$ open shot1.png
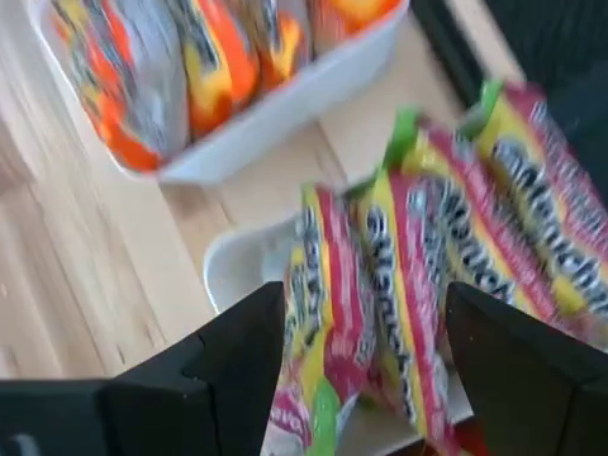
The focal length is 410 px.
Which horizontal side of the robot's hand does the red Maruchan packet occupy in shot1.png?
right
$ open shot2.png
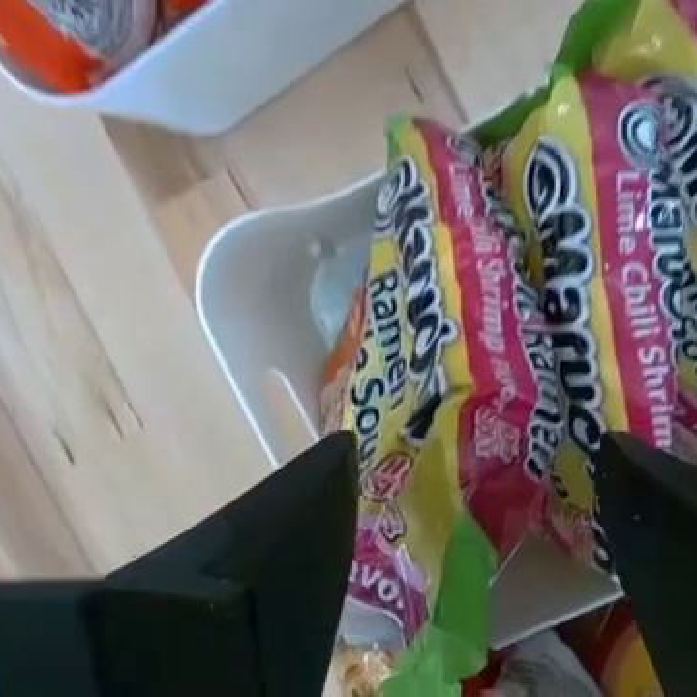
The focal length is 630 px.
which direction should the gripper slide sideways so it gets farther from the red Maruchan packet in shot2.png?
left
